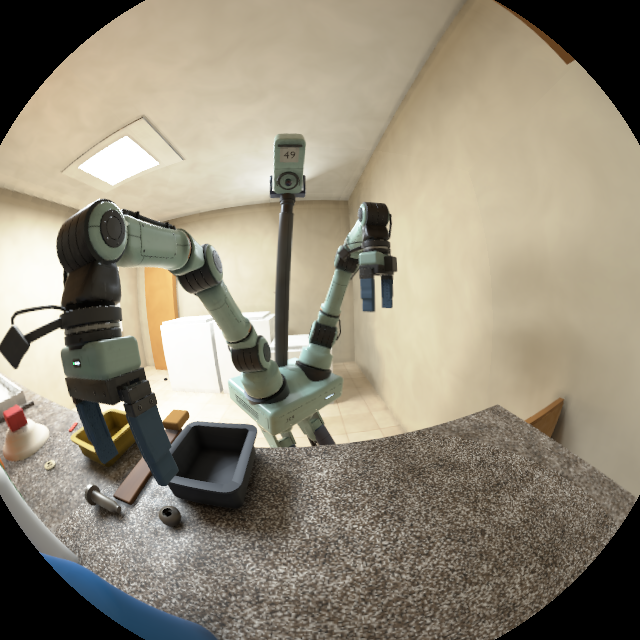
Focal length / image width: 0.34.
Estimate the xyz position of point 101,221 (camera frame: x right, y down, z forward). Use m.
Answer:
(-0.185, -0.083, 0.106)

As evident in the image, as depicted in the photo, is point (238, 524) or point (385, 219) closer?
point (238, 524)

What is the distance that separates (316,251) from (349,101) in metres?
2.346

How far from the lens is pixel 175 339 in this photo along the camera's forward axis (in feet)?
7.700

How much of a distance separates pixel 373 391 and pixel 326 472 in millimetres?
2354

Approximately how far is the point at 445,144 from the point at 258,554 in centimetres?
156.7

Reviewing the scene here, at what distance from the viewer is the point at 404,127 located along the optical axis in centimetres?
111.5

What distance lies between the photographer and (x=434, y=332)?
123.4 cm

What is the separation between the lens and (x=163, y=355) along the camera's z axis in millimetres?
3165

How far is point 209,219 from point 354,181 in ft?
7.879

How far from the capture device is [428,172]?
102.8 centimetres

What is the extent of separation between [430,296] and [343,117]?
64.22 inches

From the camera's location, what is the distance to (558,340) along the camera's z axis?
1.317 feet

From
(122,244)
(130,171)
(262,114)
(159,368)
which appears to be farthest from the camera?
(159,368)

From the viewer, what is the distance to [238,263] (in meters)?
3.257

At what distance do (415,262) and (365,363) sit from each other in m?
1.812

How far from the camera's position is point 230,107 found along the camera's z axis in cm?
101.4

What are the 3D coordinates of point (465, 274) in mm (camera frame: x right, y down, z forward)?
(716, -224, 902)

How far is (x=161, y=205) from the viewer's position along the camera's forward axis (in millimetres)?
2404

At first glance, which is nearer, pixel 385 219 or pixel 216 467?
pixel 216 467

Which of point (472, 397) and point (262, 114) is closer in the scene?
point (472, 397)

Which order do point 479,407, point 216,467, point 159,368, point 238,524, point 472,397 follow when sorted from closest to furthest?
point 238,524, point 216,467, point 479,407, point 472,397, point 159,368

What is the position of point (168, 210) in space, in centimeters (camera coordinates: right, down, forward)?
(-244.6, -176.8, 264.8)
